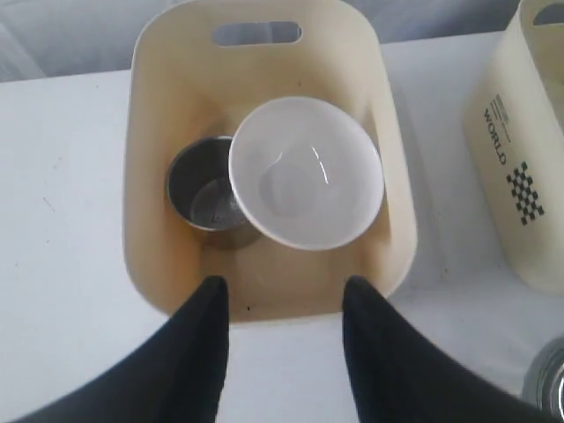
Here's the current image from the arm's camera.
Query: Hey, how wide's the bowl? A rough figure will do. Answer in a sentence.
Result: The physical width of the bowl comes out to 0.11 meters.
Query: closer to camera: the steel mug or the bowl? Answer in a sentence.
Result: When the steel mug and the bowl are compared by distance to the camera, the closer is the bowl.
